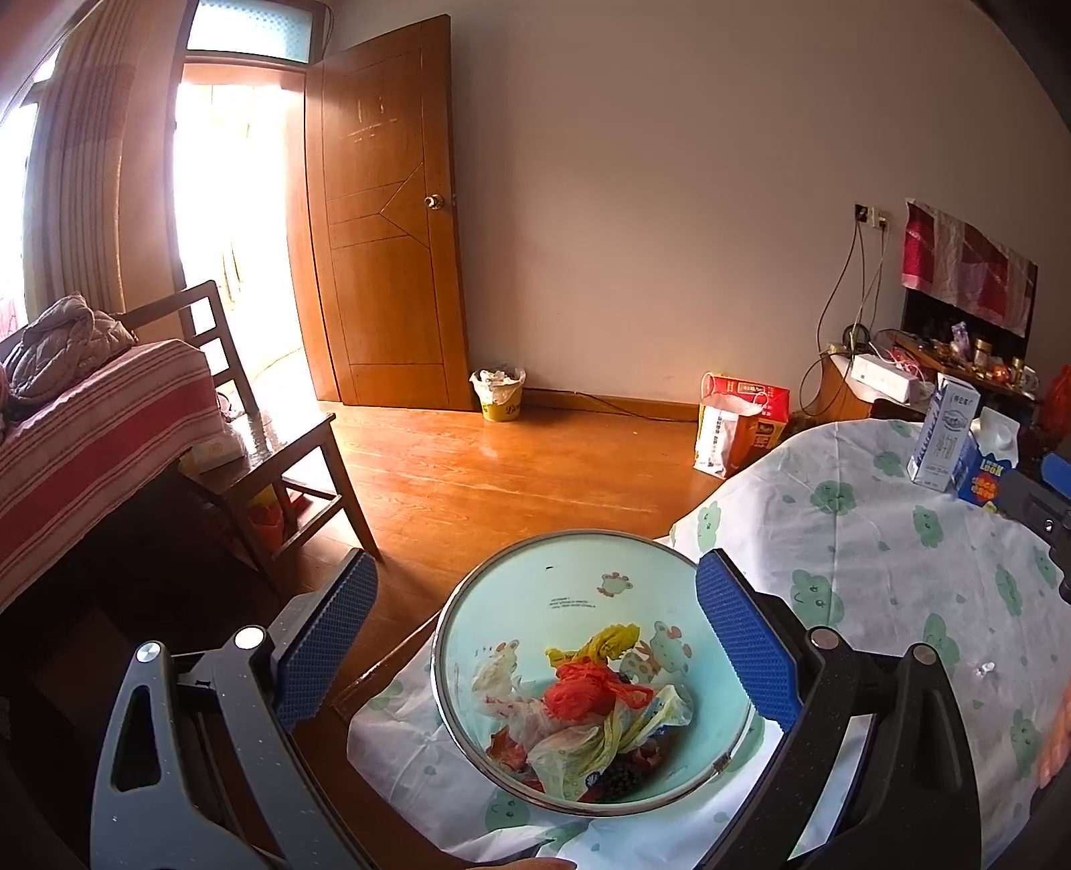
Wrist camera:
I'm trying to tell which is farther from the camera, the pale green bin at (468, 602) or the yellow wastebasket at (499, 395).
The yellow wastebasket.
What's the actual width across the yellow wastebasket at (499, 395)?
About 19.9 cm.
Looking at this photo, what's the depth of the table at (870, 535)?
About 27.2 cm.
